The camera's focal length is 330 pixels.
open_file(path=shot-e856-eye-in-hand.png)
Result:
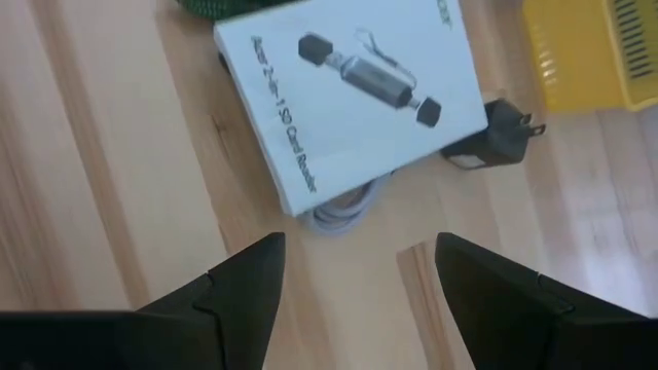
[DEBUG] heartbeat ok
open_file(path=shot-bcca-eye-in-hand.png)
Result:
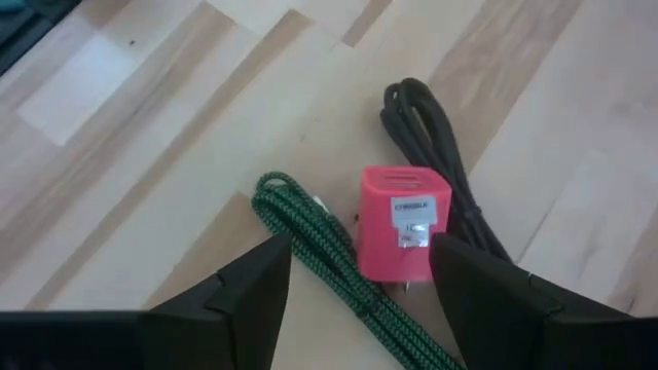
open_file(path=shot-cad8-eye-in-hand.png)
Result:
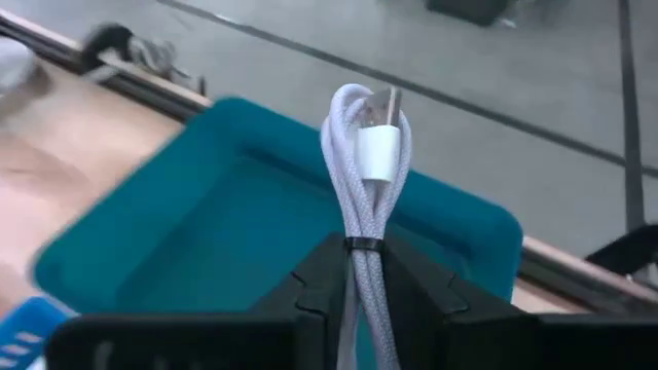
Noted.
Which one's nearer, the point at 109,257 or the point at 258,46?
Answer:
the point at 109,257
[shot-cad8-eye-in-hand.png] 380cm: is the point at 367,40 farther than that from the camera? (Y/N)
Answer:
N
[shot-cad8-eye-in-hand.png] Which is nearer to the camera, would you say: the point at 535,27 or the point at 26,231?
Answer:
the point at 26,231
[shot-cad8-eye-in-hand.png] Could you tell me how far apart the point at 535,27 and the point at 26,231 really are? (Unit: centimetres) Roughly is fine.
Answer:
312cm
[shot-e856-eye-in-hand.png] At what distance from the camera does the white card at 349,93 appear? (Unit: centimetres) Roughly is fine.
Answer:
15cm
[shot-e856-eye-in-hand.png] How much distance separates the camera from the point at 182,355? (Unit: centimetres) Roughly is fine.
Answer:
5cm
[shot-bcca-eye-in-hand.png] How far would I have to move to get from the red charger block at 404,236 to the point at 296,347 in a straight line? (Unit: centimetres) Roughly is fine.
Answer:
8cm
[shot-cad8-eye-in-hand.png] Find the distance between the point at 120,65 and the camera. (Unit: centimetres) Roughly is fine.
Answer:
39cm
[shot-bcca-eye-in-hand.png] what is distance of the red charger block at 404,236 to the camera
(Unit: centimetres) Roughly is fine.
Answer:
13cm
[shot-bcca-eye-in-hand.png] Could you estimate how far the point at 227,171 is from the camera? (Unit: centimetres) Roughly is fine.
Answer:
17cm
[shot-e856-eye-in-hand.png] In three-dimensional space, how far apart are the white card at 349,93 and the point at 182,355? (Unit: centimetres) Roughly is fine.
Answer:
13cm
